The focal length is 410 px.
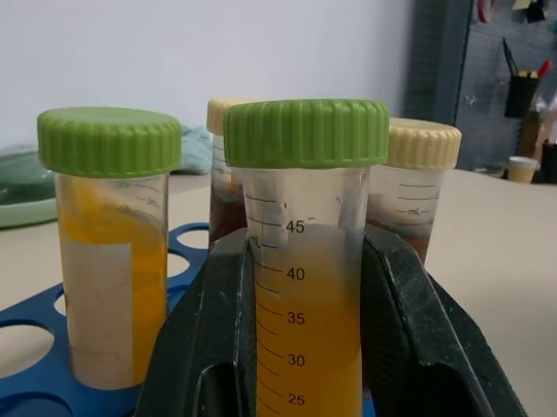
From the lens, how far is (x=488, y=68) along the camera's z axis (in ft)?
3.570

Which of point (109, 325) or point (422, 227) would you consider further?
point (422, 227)

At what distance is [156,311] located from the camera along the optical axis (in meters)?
0.122

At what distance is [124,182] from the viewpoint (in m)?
0.104

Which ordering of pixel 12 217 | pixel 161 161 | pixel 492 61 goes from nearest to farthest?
pixel 161 161 < pixel 12 217 < pixel 492 61

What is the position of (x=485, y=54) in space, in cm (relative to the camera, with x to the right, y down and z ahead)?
(53.1, -39.8, 105.9)

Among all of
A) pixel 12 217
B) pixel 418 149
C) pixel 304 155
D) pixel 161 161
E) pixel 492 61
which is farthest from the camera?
pixel 492 61

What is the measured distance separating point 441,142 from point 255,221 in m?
0.081

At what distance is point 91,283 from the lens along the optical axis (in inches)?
4.39

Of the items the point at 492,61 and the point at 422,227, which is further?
the point at 492,61

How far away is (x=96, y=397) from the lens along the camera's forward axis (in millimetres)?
116

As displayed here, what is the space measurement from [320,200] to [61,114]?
7.5 cm

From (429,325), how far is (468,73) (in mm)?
1130

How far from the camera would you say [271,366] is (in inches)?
3.49

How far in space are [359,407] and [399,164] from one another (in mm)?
78

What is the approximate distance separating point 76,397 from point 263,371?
63mm

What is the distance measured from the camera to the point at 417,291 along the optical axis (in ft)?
0.228

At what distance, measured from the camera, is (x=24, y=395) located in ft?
0.383

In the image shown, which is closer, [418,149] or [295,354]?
[295,354]

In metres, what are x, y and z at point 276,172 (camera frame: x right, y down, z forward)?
(0.000, -0.007, 0.076)

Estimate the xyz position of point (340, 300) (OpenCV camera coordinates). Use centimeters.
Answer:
(1.3, 1.8, 8.3)

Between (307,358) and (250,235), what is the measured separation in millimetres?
28

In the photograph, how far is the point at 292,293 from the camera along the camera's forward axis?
8.2cm
